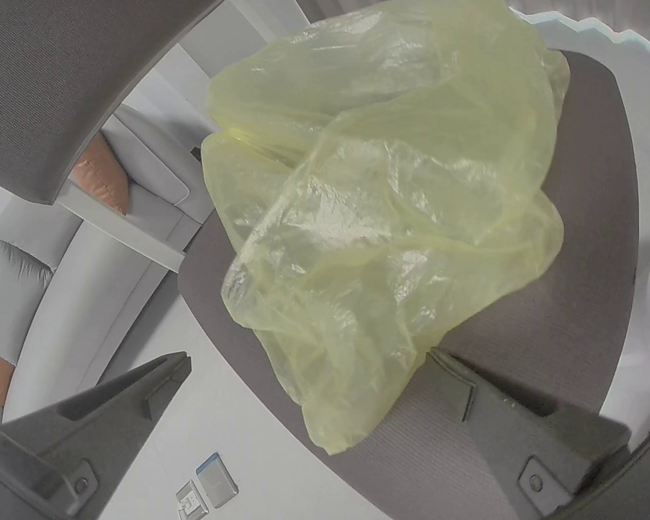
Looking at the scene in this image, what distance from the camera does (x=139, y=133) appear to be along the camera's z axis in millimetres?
597

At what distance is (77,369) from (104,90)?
1151 millimetres

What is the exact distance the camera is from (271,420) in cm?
61.3

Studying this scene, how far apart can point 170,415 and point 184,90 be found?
3.662 feet

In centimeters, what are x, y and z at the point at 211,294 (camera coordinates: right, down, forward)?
(-10.9, 3.6, 23.7)

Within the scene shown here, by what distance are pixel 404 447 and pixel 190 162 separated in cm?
88.9

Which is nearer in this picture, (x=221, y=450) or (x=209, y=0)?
(x=209, y=0)

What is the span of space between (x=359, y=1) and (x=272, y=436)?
2.090 meters

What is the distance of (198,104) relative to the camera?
2.317 feet

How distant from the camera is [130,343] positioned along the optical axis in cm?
103.2

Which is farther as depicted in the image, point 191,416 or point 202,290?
point 191,416

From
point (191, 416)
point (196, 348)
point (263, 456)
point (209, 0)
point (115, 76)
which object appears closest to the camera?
point (115, 76)

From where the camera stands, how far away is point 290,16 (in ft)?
4.216

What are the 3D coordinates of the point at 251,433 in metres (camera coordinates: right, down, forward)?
(-0.186, 0.472, 0.618)

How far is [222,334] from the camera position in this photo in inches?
8.45

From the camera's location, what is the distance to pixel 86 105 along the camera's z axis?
15.1 cm

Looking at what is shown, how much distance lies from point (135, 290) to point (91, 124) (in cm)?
82.8

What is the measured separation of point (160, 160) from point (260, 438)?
2.777 feet

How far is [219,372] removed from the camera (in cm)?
74.4

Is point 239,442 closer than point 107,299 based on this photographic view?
Yes

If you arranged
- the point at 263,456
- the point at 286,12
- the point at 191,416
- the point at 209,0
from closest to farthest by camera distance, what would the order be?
the point at 209,0, the point at 263,456, the point at 191,416, the point at 286,12

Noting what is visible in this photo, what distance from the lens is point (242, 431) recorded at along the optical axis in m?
0.631

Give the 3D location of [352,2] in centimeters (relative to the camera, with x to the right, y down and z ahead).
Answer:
(21.3, -155.4, 111.9)
